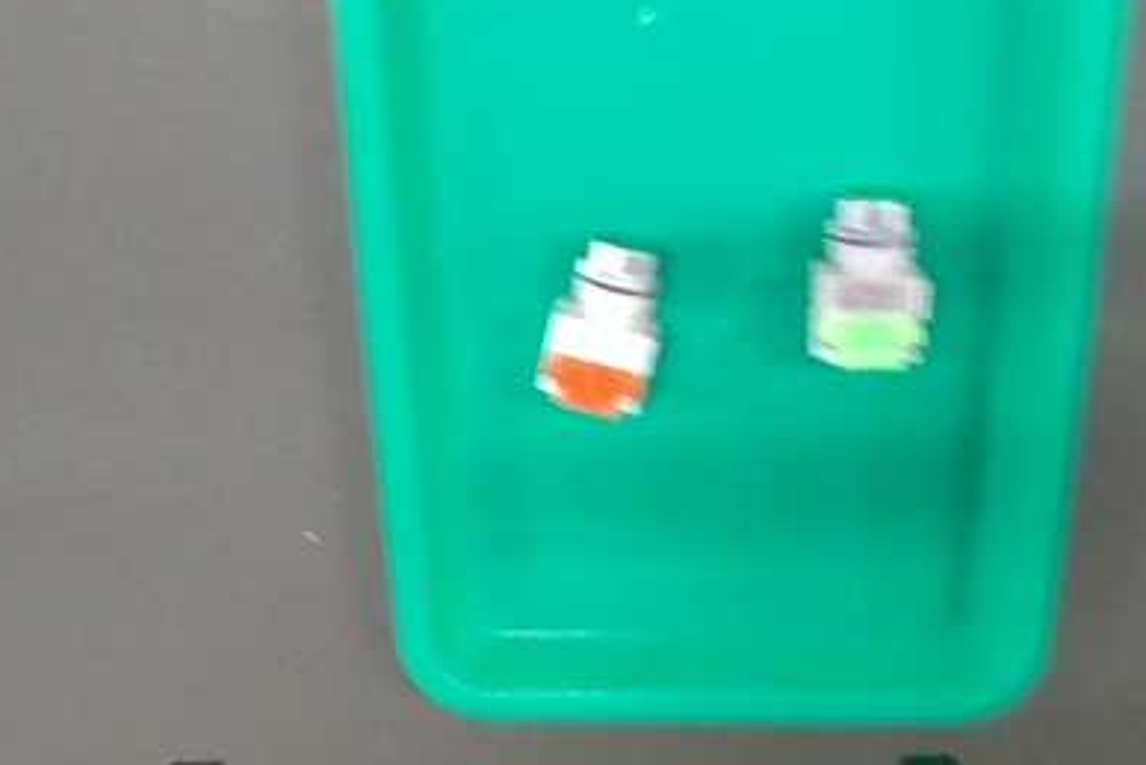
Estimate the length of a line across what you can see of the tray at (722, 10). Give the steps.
Real size: about 26.4 cm
Edges: (358, 283), (1100, 283)
Size in the image = 1100 - 358 = 742 px
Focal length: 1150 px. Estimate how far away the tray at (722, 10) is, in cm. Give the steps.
Depth = focal length * real size / size in the image = 1150 * 26.4 / 742 = 40.9 cm
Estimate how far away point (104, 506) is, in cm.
48.1
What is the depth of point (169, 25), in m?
0.412
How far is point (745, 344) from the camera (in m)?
0.447
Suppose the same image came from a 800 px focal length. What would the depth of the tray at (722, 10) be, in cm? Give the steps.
Depth = focal length * real size / size in the image = 800 * 26.4 / 742 = 28.5 cm
